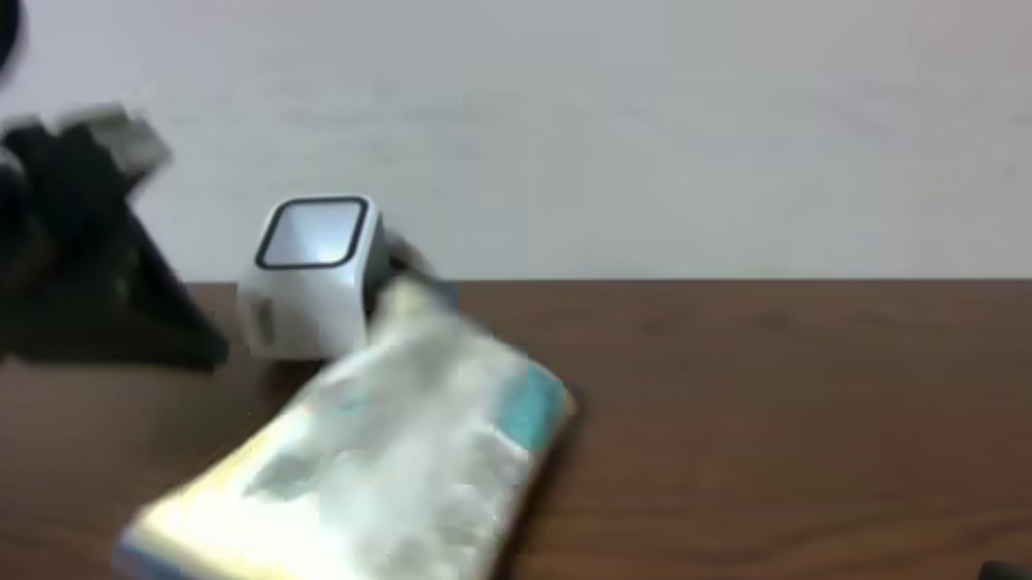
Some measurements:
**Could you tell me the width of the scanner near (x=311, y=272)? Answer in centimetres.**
About 10.2 centimetres across.

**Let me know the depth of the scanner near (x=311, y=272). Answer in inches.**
I'd estimate 19.0 inches.

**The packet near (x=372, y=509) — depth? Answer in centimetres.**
Somewhere near 26.6 centimetres.

